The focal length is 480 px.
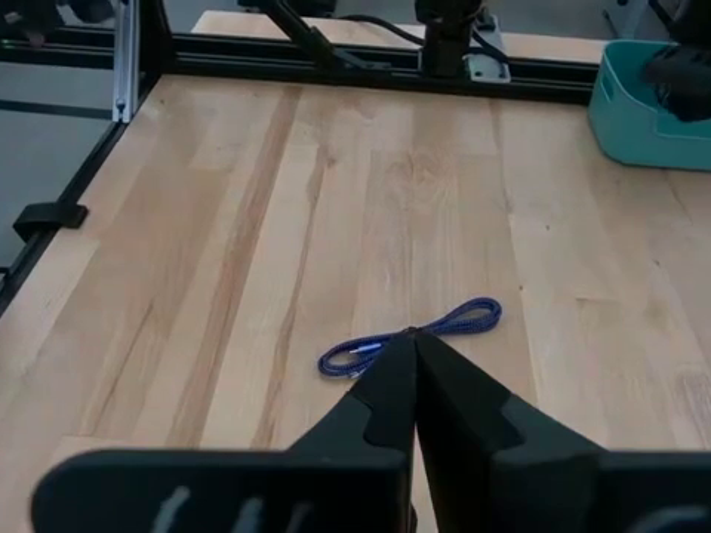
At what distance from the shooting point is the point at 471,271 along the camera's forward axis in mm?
420

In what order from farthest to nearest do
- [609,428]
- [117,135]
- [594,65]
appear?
1. [594,65]
2. [117,135]
3. [609,428]

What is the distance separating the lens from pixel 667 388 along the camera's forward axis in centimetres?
35.1

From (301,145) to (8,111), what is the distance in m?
1.95

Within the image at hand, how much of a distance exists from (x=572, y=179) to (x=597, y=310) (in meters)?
0.17

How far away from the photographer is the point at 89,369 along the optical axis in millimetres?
357

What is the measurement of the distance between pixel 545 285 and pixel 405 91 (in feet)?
1.05

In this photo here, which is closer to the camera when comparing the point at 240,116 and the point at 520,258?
the point at 520,258

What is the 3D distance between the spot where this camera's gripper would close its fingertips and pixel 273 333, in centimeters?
28.2

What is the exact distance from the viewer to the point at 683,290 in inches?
16.15

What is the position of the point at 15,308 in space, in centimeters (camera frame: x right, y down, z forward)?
(-27.3, 3.4, 39.0)

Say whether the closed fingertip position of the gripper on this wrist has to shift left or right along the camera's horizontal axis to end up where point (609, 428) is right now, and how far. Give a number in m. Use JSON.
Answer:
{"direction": "right", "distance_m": 0.165}

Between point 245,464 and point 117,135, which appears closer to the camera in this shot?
point 245,464

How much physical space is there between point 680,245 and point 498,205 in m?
0.17

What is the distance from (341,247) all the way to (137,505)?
40.0 centimetres

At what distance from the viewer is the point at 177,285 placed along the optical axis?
0.41 m

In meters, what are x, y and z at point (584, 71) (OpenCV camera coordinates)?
(0.288, -0.245, 0.601)

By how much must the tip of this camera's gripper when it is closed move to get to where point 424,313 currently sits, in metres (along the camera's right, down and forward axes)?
(0.043, 0.018, 0.283)

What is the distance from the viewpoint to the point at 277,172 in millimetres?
500

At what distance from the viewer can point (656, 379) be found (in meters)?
0.36

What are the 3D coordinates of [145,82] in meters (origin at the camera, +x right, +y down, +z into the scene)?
(-0.259, -0.228, 0.602)

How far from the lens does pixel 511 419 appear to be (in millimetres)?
66

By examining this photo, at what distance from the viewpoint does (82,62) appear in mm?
628

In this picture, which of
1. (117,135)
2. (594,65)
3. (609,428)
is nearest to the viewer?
(609,428)

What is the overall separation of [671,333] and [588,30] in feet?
8.26

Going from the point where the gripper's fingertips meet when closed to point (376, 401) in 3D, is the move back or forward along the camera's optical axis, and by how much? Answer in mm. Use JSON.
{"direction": "back", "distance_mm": 37}

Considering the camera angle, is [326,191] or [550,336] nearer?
[550,336]
